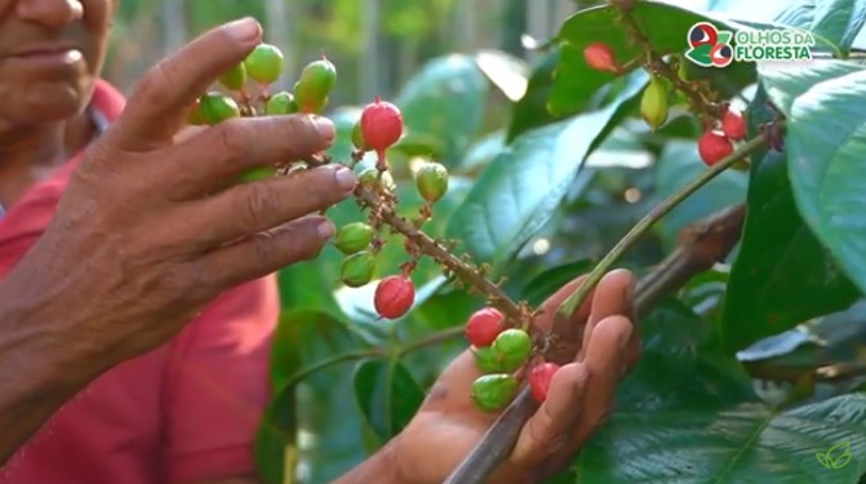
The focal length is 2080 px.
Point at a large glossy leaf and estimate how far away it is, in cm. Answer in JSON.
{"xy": [528, 183], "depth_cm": 109.7}
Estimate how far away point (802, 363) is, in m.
1.02
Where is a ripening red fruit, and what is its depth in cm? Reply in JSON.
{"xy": [381, 124], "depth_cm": 86.0}
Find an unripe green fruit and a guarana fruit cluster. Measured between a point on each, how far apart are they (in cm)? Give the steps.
Unripe green fruit: pixel (315, 85), depth ~ 85.5 cm
Guarana fruit cluster: pixel (367, 235), depth ~ 85.8 cm
Offset in the image plane ~ 6.5 cm
Depth offset = 85.8 - 85.5 = 0.3 cm
Total distance = sqrt(offset in the image plane**2 + depth offset**2) = sqrt(6.5**2 + 0.3**2) = 6.5 cm
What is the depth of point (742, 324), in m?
0.93
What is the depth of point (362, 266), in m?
0.86
